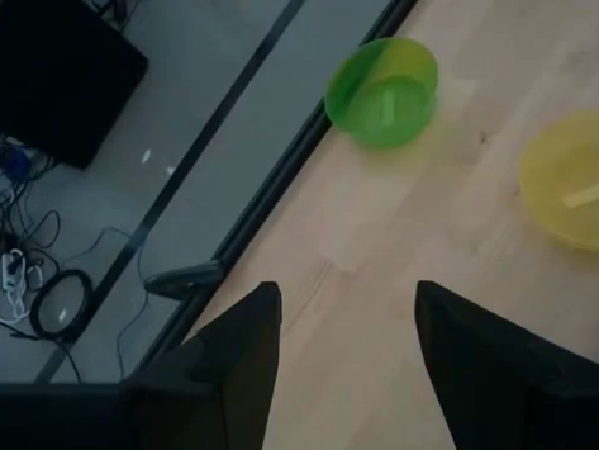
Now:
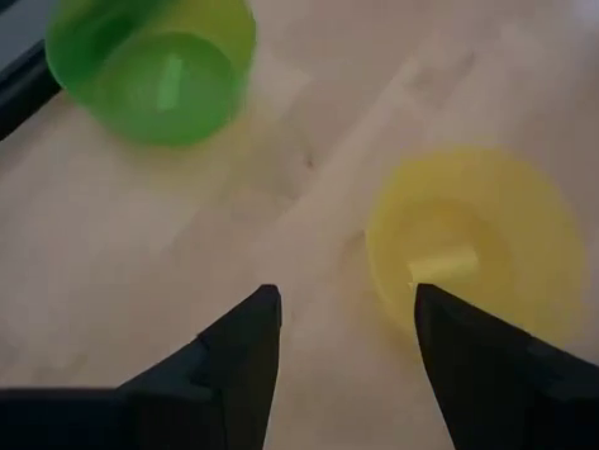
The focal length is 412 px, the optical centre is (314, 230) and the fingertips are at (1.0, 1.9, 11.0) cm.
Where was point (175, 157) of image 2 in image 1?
[396, 154]
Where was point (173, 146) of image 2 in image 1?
[394, 147]
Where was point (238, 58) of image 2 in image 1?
[429, 83]
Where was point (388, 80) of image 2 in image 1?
[541, 68]
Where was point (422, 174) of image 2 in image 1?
[568, 131]
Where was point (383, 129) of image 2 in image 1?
[539, 105]
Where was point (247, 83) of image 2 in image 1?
[436, 97]
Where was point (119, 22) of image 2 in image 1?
[356, 80]
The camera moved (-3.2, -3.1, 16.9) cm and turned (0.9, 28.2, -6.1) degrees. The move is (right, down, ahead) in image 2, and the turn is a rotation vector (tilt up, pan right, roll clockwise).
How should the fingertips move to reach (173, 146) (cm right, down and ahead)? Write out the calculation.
Same point in image 1: (394, 147)
Lens distortion: small, but the parallax is too slight for a reliable depth
Depth ≈ 26.4 cm
Right of the camera = (x − centre x) × depth / focal length = (173 − 314) × 26.4 / 412 = -9.0 cm
Down from the camera = (y − centre y) × depth / focal length = (146 − 230) × 26.4 / 412 = -5.4 cm
From the fingertips = (right, down, depth) − fingertips = (-9.0, -5.4, 26.4) − (1.0, 1.9, 11.0) = (-10.0, -7.3, 15.4) cm
Would the fingertips close on that exact spot? no
